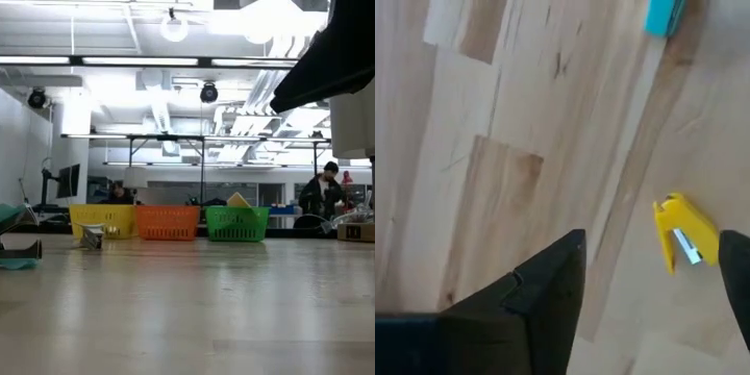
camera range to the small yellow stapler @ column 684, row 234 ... 16.8 cm.
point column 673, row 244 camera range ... 18.3 cm.
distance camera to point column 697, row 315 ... 18.9 cm.
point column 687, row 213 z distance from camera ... 16.3 cm.
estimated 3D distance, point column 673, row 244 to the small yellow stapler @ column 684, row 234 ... 1.6 cm.
